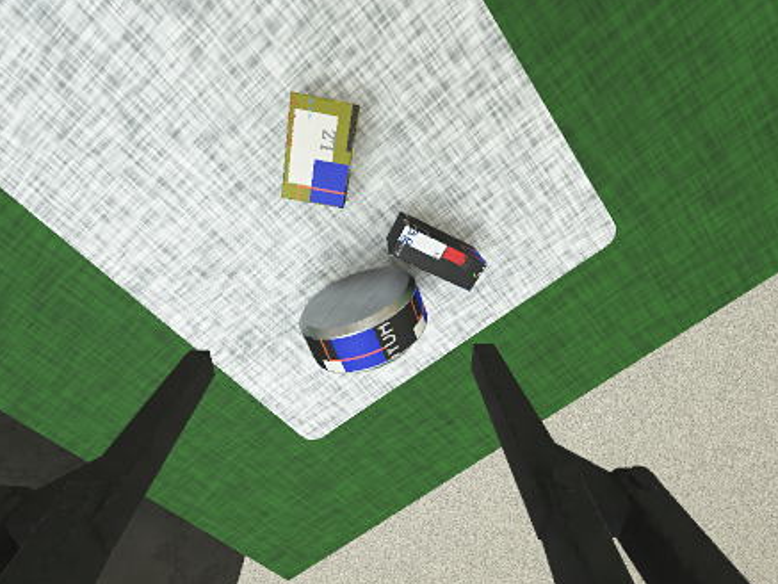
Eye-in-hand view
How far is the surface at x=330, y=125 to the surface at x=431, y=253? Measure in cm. 10 centimetres
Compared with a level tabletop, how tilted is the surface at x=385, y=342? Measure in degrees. 20°
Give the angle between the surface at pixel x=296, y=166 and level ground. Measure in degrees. 0°
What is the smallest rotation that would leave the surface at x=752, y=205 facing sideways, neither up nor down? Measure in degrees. 90°
